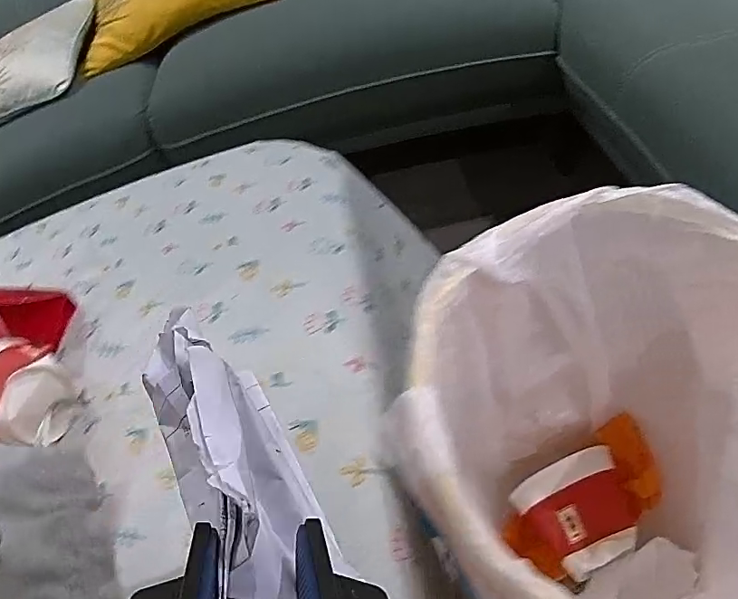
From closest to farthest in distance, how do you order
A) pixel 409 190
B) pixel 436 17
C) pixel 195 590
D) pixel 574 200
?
1. pixel 195 590
2. pixel 574 200
3. pixel 436 17
4. pixel 409 190

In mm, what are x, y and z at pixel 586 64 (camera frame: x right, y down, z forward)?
(333, -357, 743)

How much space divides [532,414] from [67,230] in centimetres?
43.2

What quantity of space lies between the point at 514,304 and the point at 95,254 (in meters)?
0.330

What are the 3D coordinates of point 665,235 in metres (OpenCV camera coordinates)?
(0.181, -0.046, 0.308)

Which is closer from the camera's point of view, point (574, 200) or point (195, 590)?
point (195, 590)

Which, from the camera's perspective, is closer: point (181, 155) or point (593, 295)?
point (593, 295)

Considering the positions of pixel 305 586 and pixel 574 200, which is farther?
pixel 574 200

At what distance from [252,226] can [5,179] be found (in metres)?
0.723

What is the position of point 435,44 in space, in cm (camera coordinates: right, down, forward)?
(11.8, -40.5, 82.4)

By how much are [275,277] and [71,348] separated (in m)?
0.153

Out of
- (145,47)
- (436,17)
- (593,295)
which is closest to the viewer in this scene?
(593,295)

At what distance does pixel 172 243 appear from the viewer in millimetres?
407

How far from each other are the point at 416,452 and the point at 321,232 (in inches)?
7.70

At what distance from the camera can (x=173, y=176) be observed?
1.597 ft

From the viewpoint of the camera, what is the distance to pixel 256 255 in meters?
0.372

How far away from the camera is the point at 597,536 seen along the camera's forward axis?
366 millimetres

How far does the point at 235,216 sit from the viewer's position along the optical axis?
0.413 meters

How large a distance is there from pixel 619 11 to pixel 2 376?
89.9 centimetres

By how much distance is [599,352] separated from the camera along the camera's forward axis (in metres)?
0.369

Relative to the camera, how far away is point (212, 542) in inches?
3.98

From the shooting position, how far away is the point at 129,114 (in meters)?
0.849

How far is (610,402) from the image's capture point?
40.5 centimetres
